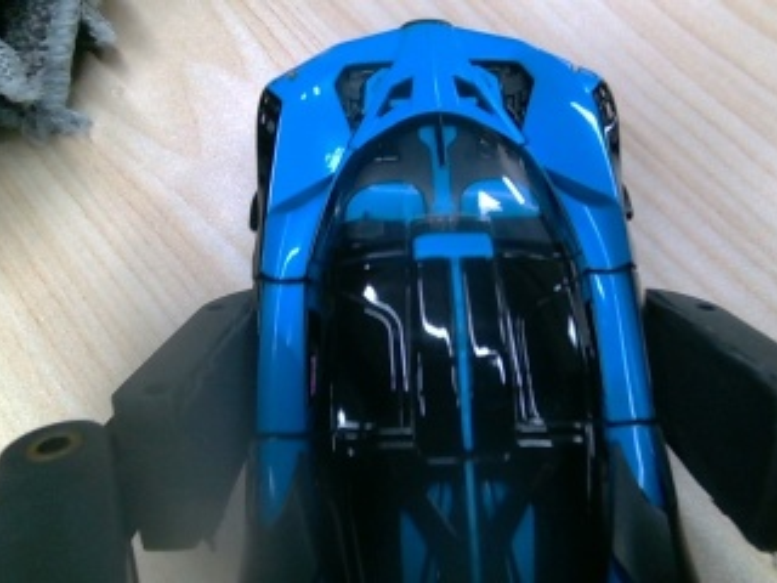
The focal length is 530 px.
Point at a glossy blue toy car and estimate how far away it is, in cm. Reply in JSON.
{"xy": [460, 462], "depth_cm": 5.9}
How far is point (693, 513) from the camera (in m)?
0.09
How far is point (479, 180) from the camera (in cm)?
9.2
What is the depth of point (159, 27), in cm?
13.5
